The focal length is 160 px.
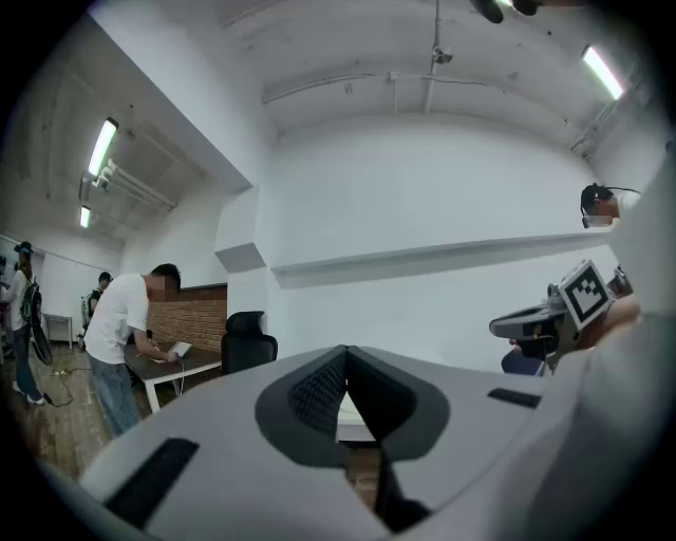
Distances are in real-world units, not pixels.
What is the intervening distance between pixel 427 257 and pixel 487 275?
51.4 cm

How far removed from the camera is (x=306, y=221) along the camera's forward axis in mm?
1132

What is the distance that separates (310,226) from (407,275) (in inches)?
30.58

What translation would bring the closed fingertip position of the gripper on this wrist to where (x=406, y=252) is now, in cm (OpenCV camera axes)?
(43.2, -18.2, 91.5)

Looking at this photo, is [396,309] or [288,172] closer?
[396,309]

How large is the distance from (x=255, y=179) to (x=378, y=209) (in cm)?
102.4

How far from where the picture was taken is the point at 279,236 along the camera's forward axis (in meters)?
1.15

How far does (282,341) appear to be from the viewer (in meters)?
1.11

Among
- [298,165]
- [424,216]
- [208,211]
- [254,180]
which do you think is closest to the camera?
[424,216]

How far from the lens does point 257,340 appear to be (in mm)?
869

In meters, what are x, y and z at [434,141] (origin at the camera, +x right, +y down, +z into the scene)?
(0.859, -1.192, 1.092)

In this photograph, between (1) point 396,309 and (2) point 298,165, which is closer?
(1) point 396,309

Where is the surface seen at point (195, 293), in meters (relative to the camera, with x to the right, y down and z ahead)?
(-1.643, 0.253, 1.438)

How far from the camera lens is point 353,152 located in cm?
119.8

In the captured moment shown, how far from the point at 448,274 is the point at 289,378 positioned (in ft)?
4.09

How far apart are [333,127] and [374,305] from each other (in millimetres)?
1789

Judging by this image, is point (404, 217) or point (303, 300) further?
point (303, 300)

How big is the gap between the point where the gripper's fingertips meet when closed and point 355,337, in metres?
1.03

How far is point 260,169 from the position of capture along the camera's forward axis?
118.3 cm

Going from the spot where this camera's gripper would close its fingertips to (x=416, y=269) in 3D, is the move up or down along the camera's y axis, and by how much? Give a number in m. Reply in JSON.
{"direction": "up", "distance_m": 0.061}

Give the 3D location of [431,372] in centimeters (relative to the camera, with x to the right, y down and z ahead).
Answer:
(4.5, 5.1, 6.5)

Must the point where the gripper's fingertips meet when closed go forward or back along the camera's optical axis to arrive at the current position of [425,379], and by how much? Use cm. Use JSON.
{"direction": "back", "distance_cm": 5.0}

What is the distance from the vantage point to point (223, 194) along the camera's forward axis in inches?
59.43

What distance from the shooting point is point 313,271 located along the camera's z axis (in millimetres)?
1213

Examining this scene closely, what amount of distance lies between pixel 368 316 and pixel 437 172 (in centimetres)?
123.1

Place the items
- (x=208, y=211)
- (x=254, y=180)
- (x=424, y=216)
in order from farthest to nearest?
1. (x=208, y=211)
2. (x=254, y=180)
3. (x=424, y=216)

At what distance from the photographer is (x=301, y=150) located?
1.32 meters
